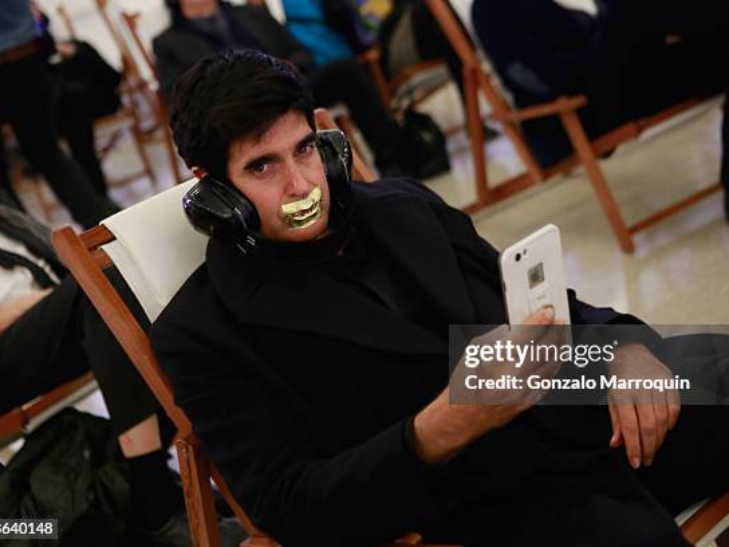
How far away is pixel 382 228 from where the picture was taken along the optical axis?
125cm

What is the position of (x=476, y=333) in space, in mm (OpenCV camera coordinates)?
(156, 83, 1177)

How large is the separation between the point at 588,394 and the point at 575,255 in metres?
1.59

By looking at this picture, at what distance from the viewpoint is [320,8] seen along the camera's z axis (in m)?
3.93

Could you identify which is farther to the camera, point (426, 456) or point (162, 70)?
point (162, 70)

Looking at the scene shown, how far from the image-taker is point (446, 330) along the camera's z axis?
119 cm

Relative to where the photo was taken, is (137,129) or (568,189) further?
(137,129)

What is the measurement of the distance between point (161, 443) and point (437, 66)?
2.88 metres

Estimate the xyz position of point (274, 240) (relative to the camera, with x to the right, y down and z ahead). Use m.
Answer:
(-0.13, -0.05, 1.19)

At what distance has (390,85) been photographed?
4264 mm

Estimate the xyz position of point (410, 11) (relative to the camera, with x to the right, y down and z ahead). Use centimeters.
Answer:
(23, -129, 416)

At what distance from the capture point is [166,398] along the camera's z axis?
125cm

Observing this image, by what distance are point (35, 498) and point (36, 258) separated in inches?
26.1

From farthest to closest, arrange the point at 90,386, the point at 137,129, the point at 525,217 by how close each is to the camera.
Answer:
the point at 137,129 > the point at 525,217 > the point at 90,386

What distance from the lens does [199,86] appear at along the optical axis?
114cm

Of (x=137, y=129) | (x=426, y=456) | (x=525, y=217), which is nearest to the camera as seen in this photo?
(x=426, y=456)

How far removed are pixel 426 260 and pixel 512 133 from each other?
167 cm

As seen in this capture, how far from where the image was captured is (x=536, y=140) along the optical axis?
2.80 metres

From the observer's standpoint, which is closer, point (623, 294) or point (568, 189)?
point (623, 294)

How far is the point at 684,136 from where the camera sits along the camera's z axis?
11.1 ft

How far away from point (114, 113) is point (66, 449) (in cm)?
317

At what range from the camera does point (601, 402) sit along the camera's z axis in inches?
44.6

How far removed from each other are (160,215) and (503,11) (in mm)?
1597
